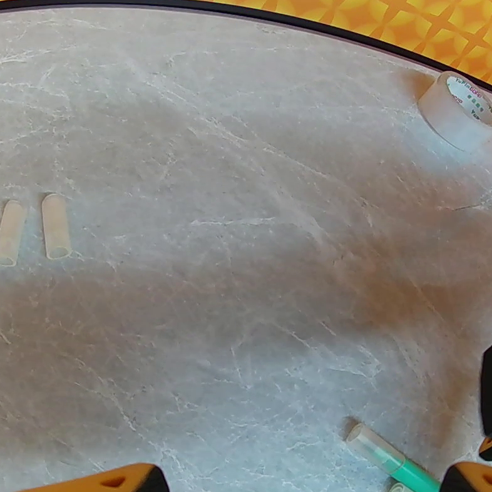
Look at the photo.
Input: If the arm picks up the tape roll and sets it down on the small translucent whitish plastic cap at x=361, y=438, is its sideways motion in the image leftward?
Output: Yes.
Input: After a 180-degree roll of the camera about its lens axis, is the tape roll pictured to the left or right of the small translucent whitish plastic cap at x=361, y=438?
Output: Left.
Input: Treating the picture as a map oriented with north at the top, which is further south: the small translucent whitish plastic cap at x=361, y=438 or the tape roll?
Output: The small translucent whitish plastic cap.
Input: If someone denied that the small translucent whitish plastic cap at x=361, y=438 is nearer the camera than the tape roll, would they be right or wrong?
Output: Wrong.
